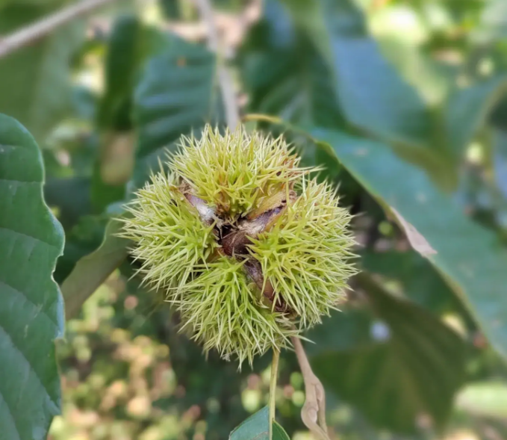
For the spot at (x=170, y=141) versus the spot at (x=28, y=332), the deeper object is the spot at (x=170, y=141).
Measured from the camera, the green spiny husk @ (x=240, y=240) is 15.3 centimeters away.
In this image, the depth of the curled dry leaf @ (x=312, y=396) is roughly 16.0 centimeters.
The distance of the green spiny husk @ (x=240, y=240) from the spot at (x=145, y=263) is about 2.3 centimeters.
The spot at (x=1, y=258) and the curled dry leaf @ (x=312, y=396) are 8.5 centimeters apart.
